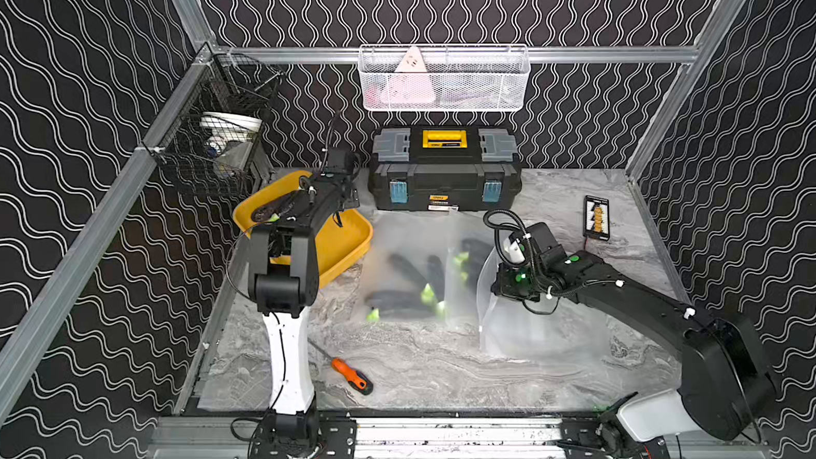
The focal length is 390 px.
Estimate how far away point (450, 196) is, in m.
1.065
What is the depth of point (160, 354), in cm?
78.7
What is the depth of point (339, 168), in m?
0.837
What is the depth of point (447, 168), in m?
1.000
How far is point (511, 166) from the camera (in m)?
0.997
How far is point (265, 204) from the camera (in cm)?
108.6
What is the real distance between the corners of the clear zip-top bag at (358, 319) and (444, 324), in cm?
20.3
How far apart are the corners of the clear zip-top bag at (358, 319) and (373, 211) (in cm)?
32.5
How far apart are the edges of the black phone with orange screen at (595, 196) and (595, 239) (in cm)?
13.5
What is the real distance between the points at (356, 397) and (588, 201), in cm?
81.7
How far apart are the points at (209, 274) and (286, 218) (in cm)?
49.0
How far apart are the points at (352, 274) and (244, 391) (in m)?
0.342
